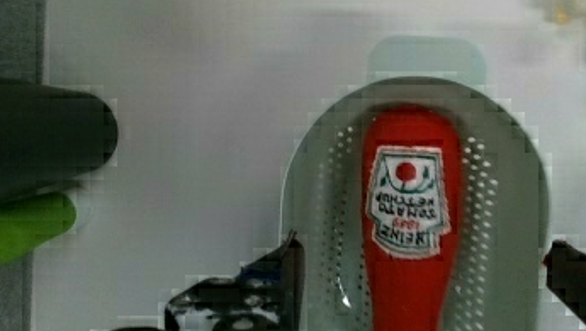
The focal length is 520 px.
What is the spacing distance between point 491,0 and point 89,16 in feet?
1.023

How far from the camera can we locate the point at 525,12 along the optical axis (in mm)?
405

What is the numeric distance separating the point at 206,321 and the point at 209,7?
1.112 ft

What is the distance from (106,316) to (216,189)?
122 mm

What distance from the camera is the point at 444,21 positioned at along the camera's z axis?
40.6cm

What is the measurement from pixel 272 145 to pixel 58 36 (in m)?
0.180

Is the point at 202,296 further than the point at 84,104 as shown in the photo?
No

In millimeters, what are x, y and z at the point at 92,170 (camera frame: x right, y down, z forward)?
(-147, 4, 393)

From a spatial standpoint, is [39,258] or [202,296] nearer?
[202,296]

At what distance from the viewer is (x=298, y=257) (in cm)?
14.5

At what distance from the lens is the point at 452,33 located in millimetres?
405

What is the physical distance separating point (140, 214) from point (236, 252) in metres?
0.078

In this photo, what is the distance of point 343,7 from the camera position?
406mm

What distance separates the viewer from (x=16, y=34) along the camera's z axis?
1.282 feet

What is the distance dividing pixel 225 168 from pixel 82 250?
0.120 metres

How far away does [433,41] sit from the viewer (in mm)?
405

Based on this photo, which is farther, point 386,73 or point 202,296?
point 386,73

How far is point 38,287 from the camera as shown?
0.394 m

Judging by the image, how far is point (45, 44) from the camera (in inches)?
15.94

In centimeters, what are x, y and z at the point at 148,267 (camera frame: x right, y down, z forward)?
(-10.7, 7.6, 39.6)

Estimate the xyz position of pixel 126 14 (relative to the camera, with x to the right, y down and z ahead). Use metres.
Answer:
(-0.127, -0.115, 0.406)
